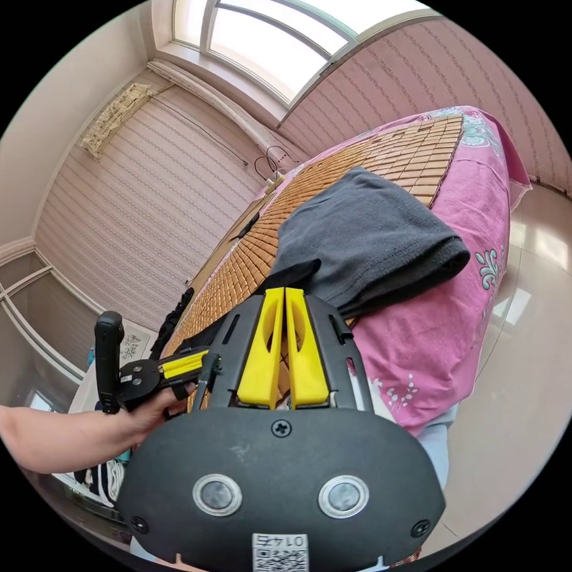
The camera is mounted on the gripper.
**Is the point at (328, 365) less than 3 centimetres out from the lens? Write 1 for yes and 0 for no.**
0

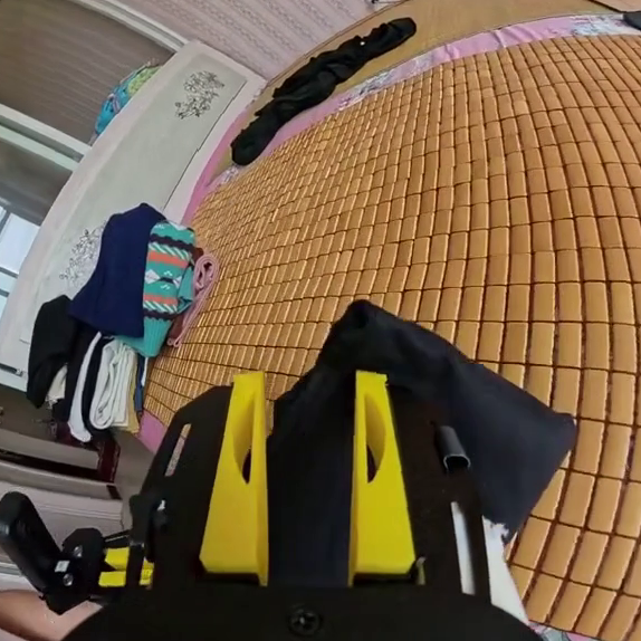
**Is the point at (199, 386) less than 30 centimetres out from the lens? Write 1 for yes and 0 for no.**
0

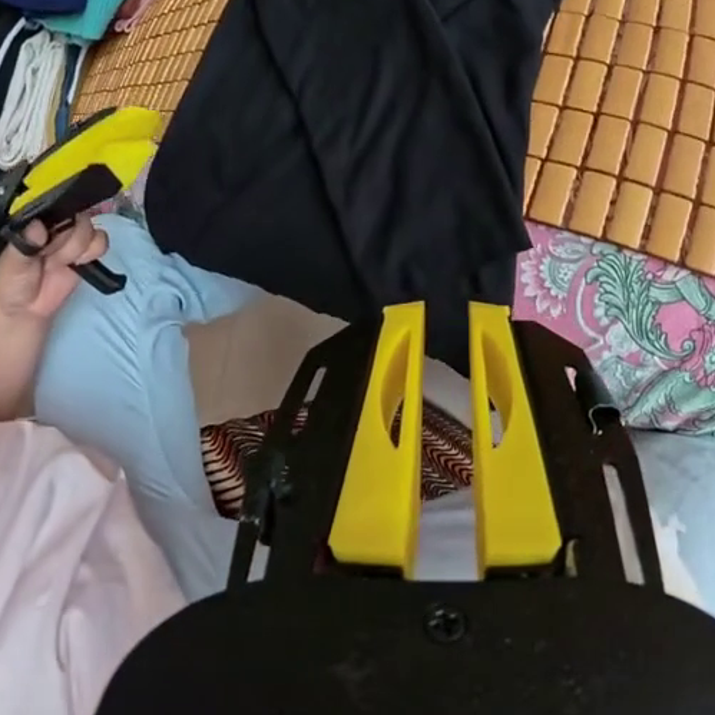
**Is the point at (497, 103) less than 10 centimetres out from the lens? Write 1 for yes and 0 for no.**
0

